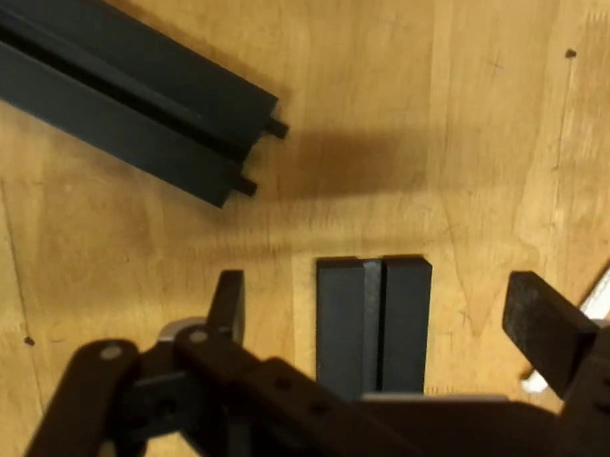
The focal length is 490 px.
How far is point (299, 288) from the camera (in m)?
0.286
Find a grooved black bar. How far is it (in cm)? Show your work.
Location: (408, 271)
Endpoints: (383, 323), (427, 325)
Span in the image = √((427 − 383)² + (325 − 323)²) = 44 px
Real span ≈ 2.6 cm
Distance from the camera = focal length × real span ÷ span in the image = 490 × 2.6 ÷ 44 = 29.0 cm
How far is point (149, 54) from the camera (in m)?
0.237
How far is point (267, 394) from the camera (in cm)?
8.8
